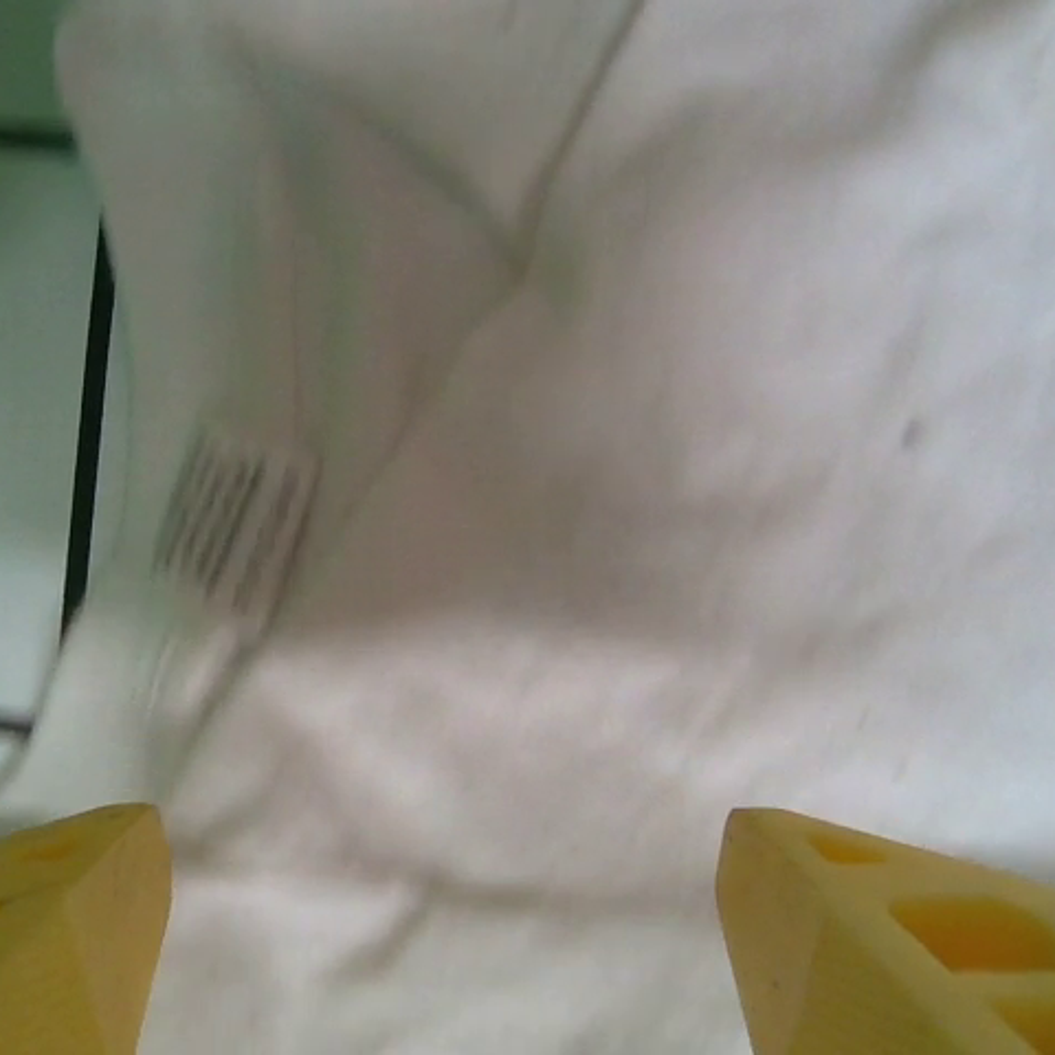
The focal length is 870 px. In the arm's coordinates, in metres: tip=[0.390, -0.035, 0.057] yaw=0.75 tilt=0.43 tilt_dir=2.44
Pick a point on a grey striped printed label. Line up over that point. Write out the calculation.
Grey striped printed label: pixel (242, 524)
Where the gripper would land: (455, 728)
Error right in the image ≈ -0.036 m
Error up in the image ≈ 0.033 m
Image right, in the arm's axes = (cos(yaw), sin(yaw)) = (cos(0.75), sin(0.75)) = (0.732, 0.682)
Image up, in the arm's axes = (-sin(yaw), cos(yaw)) = (-0.682, 0.732)
Move = error right · image right + error up · image up = -0.036 · (0.732, 0.682) + 0.033 · (-0.682, 0.732) = (-0.049, 0.000) m
Target = tip + move = (0.390, -0.035) + (-0.049, 0.000) = (0.341, -0.035) m
Length of the move = √((-0.049)² + 0.000²) = 0.049 m
Already lined up (within 0.02 m)? 0.049 ≥ 0.02, so no
